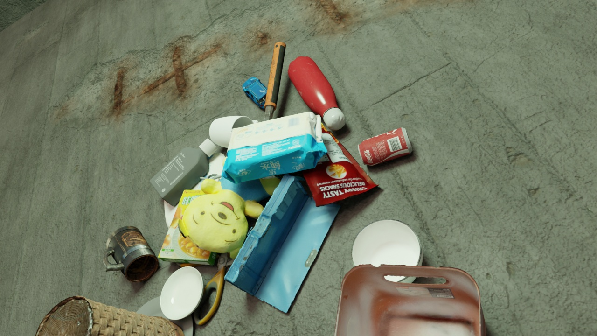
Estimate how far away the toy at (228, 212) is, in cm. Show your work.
Edge pixels: (277, 176), (230, 257)
Physical span across the view ≈ 19.0 cm
Span in pixels = √((277 − 230)² + (257 − 176)²) = 94 px
Focal length ≈ 430 px
Depth = focal length × physical span / span in pixels = 430 × 19.0 / 94 = 86.9 cm
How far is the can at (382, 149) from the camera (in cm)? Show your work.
Edge pixels: (360, 155), (409, 139)
Physical span across the view ≈ 10.1 cm
Span in pixels = √((409 − 360)² + (155 − 139)²) = 52 px
Depth = focal length × physical span / span in pixels = 430 × 10.1 / 52 = 83.5 cm
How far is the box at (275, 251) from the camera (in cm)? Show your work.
Edge pixels: (301, 178), (240, 289)
Physical span across the view ≈ 23.7 cm
Span in pixels = √((301 − 240)² + (289 − 178)²) = 127 px
Depth = focal length × physical span / span in pixels = 430 × 23.7 / 127 = 80.2 cm
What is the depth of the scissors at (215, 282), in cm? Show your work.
Edge pixels: (184, 236), (201, 325)
Physical span across the view ≈ 18.6 cm
Span in pixels = √((201 − 184)² + (325 − 236)²) = 91 px
Depth = focal length × physical span / span in pixels = 430 × 18.6 / 91 = 87.9 cm
